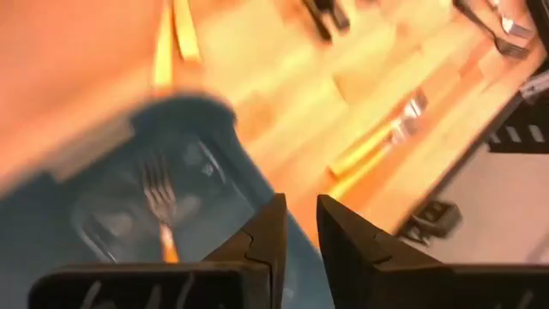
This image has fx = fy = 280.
Operator: Left or right: where is the orange-handled fork at (x=160, y=202) relative to the jaws?
Robot: left
Operator: how far forward along the gripper's axis is the orange-handled fork at (x=160, y=202) relative to the finger tips
[m]
Robot: 0.160
